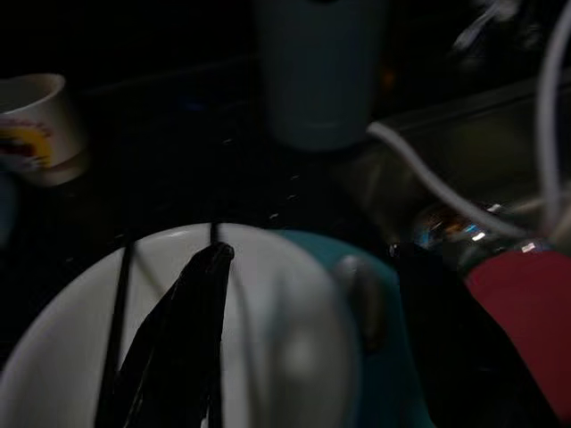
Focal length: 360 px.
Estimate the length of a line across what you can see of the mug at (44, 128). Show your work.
Physical span ≈ 11.0 cm
Opposite edges: (44, 74), (44, 185)
Apparent span = 185 - 74 = 111 px
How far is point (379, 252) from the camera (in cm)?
27.9
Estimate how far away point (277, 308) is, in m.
0.203
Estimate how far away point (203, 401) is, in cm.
7.6
